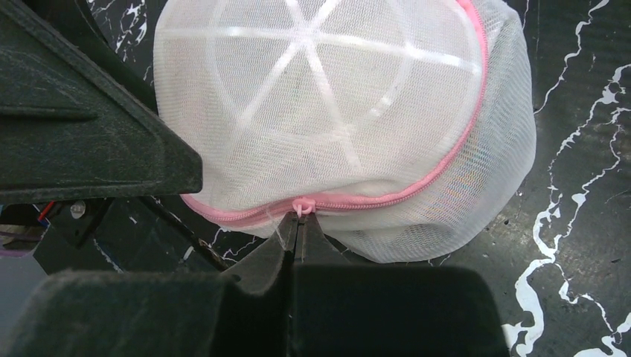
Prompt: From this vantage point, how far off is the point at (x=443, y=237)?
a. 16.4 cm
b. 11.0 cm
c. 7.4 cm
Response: a

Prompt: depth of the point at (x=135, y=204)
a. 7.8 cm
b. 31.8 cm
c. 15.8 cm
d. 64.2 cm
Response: b

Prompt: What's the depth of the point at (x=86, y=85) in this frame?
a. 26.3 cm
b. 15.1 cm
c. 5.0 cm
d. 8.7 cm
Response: d

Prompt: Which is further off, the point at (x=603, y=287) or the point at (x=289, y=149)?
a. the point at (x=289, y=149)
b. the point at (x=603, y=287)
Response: b

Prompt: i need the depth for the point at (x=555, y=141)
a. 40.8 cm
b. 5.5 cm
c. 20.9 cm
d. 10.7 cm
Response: c

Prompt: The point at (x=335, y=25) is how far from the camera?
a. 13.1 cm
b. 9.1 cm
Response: a

